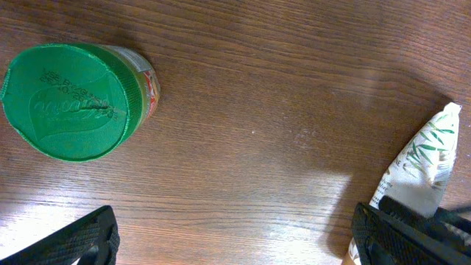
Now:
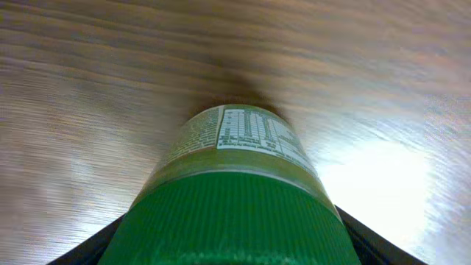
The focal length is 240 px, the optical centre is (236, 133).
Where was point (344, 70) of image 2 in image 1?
[244, 48]
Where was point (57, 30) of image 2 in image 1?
[89, 17]
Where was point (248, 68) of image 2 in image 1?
[194, 45]
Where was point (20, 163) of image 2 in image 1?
hidden
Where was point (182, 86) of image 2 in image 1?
[158, 52]
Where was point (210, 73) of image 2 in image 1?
[174, 46]
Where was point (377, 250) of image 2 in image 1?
on the gripper
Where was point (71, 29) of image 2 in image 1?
[98, 17]
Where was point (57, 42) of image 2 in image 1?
[88, 23]
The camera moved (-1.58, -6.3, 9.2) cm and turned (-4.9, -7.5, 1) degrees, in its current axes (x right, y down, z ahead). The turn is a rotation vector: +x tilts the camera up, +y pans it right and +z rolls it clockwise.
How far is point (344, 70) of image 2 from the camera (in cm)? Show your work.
Match in image 1: (244, 48)
Lens distortion: small
Without the rotation = (244, 48) rotated by (4.9, 7.5, -1) degrees = (275, 22)
Disparity in x = 275 - 344 = -69 px
Pixels from centre = 275 - 236 = 39 px
Depth = (focal length * move right - pixels from centre * move ahead) / disparity = (240 * (-1.58) - 39 * 9.2) / (-69) = (-379.2 - 358.8) / (-69) = -738 / (-69) = 10.7 cm
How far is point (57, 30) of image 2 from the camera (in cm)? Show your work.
Match in image 1: (89, 17)
Lens distortion: small
Without the rotation = (89, 17) rotated by (4.9, 7.5, -1) degrees = (122, 2)
Disparity in x = 122 - 57 = 65 px
Pixels from centre = 122 - 236 = -114 px
Depth = (focal length * move right - pixels from centre * move ahead) / disparity = (240 * (-1.58) - (-114) * 9.2) / 65 = (-379.2 - (-1048.8)) / 65 = 669.6 / 65 = 10.3 cm
